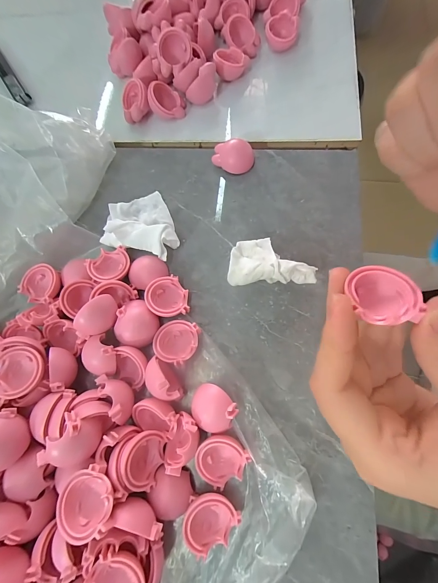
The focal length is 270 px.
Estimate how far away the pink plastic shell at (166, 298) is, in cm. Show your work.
Opposite edges: (144, 296), (188, 296)
Real size ≈ 3.1 cm
Apparent size = 188 - 144 = 44 px
Depth = focal length · real size / apparent size = 270 · 3.1 / 44 = 19.0 cm
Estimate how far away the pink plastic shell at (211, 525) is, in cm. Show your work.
Opposite edges: (204, 493), (204, 557)
Real size ≈ 3.6 cm
Apparent size = 557 - 493 = 64 px
Depth = focal length · real size / apparent size = 270 · 3.6 / 64 = 15.2 cm
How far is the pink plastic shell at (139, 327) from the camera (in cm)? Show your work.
Opposite edges: (138, 299), (138, 348)
Real size ≈ 3.3 cm
Apparent size = 348 - 299 = 49 px
Depth = focal length · real size / apparent size = 270 · 3.3 / 49 = 18.2 cm
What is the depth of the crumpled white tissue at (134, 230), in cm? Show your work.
Opposite edges: (99, 241), (179, 241)
Real size ≈ 6.2 cm
Apparent size = 179 - 99 = 80 px
Depth = focal length · real size / apparent size = 270 · 6.2 / 80 = 20.9 cm
